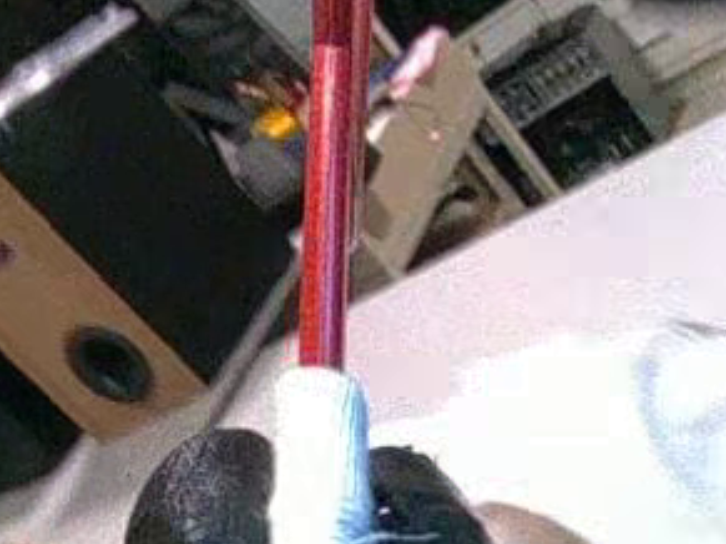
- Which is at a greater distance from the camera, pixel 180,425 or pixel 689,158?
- Pixel 180,425.
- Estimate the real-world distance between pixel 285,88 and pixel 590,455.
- 1274 mm.
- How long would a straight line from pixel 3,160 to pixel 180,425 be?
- 323 mm.
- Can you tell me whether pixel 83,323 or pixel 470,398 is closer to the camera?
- Pixel 470,398.
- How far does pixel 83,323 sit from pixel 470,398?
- 864 mm.
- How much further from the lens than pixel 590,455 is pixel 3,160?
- 728 mm.
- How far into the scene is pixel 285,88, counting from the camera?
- 1475 mm.
